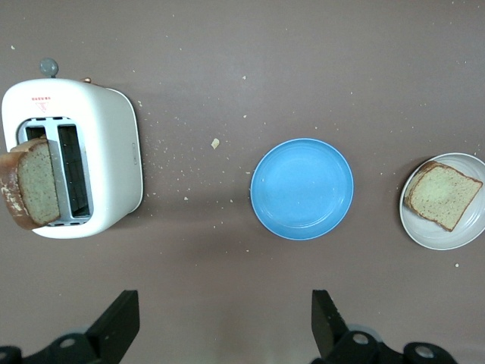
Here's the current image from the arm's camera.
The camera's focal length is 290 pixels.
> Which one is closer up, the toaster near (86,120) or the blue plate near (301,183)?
The toaster.
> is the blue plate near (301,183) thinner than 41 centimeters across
Yes.
